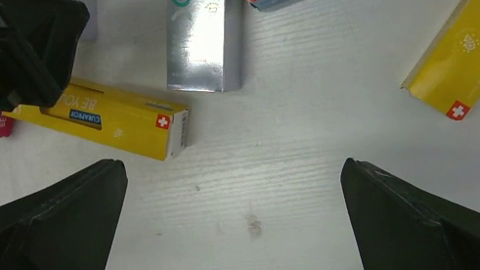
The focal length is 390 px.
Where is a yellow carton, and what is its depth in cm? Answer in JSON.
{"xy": [122, 119], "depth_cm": 28.7}
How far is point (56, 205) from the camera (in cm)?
9.5
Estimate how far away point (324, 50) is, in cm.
27.5
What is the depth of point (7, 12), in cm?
19.6
